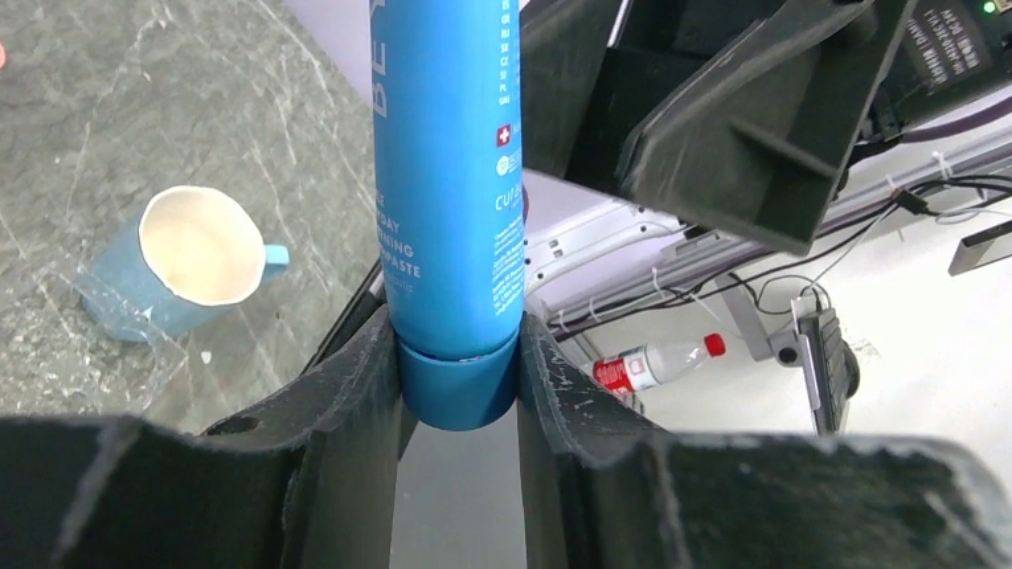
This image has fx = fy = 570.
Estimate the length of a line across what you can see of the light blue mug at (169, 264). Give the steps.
True span: about 7.4 cm
Edges: (128, 223), (219, 314)
Span in pixels = sqrt((219 - 128)^2 + (314 - 223)^2) = 129 px
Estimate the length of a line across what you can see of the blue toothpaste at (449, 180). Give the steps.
True span: about 2.7 cm
Edges: (376, 182), (522, 179)
Span in pixels = sqrt((522 - 376)^2 + (182 - 179)^2) = 146 px
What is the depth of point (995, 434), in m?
1.072
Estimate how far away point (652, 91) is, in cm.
18.3
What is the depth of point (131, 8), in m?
0.529
